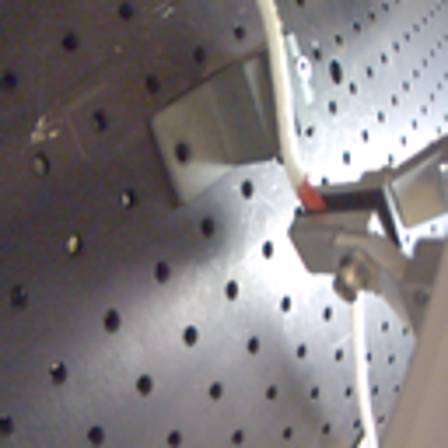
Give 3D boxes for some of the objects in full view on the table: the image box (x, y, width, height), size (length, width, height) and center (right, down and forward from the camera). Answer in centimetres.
metal bracket: [154, 52, 122, 151]; [4.0, 3.0, 3.0]; [-0.2, -2.7, 14.2] cm

